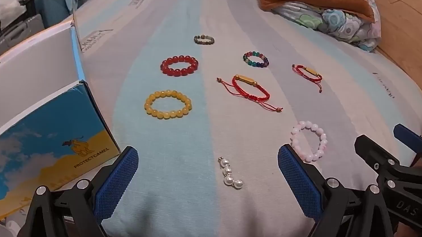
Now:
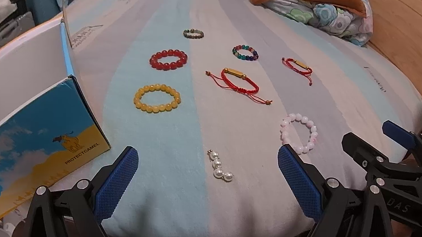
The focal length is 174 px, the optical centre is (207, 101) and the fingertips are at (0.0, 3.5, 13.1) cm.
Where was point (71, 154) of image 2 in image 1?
[81, 158]
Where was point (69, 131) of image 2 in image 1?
[80, 136]
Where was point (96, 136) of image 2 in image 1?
[106, 141]
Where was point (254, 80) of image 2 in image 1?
[264, 87]
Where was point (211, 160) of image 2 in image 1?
[222, 167]
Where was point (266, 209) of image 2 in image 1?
[275, 216]
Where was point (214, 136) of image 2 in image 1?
[225, 143]
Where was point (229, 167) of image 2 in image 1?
[239, 174]
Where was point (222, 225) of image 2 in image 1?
[230, 232]
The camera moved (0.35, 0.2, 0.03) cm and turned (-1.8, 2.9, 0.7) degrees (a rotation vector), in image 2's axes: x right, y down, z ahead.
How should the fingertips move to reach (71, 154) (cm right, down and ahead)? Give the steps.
In image 1: (81, 158)
Lens distortion: too large to triangulate
Estimated depth: about 14.8 cm
Right of the camera: about -15.7 cm
Down from the camera: about 6.2 cm
Offset = (right, down, depth) - fingertips = (-15.7, 6.2, 14.8) - (0.0, 3.5, 13.1) = (-15.7, 2.7, 1.7) cm
Would closing now pinch that exact spot? no
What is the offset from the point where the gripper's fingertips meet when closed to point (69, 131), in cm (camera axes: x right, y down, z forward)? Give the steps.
In image 1: (80, 136)
Lens distortion: too large to triangulate
Estimated depth: about 13.5 cm
Right of the camera: about -14.1 cm
Down from the camera: about 3.1 cm
Offset = (right, down, depth) - fingertips = (-14.1, 3.1, 13.5) - (0.0, 3.5, 13.1) = (-14.1, -0.4, 0.4) cm
Would closing now pinch that exact spot? no
